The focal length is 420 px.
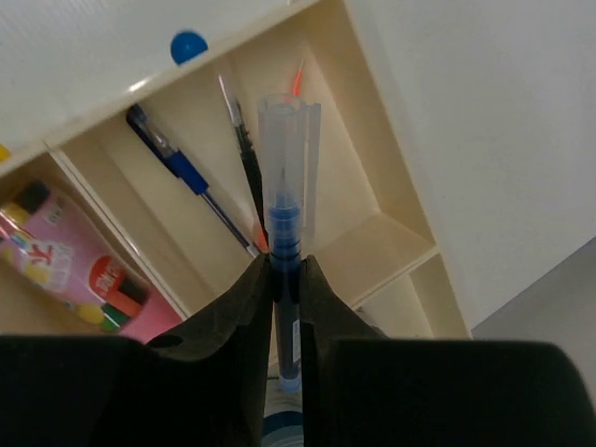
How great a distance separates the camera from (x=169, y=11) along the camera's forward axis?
0.763ft

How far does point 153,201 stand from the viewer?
26.5 centimetres

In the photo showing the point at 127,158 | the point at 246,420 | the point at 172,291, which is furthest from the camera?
the point at 127,158

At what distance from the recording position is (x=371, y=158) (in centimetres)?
27.8

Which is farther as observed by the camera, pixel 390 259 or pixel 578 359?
pixel 578 359

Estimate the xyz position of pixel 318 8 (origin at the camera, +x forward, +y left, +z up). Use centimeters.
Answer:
(21.9, -1.1, 11.5)

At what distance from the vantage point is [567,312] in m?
0.439

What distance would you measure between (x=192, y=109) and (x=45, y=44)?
0.082 m

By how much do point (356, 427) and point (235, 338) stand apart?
5.1 cm

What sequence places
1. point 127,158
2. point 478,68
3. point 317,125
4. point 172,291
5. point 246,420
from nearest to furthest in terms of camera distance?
point 246,420
point 172,291
point 127,158
point 317,125
point 478,68

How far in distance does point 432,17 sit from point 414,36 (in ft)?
0.061

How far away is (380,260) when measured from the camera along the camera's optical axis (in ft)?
0.911

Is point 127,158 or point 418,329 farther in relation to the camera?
point 418,329

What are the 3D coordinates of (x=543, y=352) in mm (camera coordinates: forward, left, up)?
(34, -20, -10)

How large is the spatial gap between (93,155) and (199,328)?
0.565ft

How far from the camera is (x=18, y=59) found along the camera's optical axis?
219 millimetres

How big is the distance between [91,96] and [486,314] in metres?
0.387

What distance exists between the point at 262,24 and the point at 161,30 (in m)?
0.084

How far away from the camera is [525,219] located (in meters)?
0.383

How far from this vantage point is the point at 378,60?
28.3 centimetres

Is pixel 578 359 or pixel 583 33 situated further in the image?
pixel 578 359

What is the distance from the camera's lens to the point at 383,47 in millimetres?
280

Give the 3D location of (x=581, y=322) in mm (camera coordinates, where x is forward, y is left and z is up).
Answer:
(425, -290, -101)
